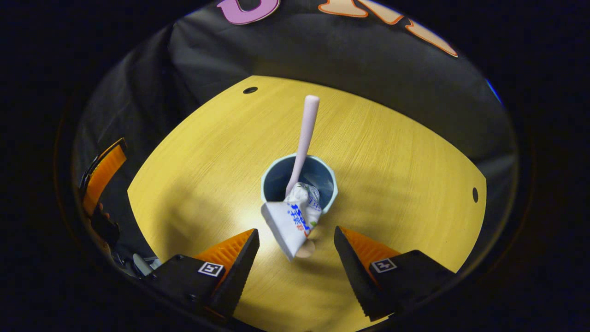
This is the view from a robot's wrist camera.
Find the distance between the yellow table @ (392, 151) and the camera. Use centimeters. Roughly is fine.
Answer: 31 cm
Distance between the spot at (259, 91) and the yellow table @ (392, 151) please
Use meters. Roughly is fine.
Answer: 0.50 m
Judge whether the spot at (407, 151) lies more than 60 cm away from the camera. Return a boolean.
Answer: false
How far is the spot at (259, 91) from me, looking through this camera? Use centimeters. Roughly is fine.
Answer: 47 cm
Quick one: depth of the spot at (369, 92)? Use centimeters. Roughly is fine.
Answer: 37 cm
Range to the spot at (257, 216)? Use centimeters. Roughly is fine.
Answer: 25 cm
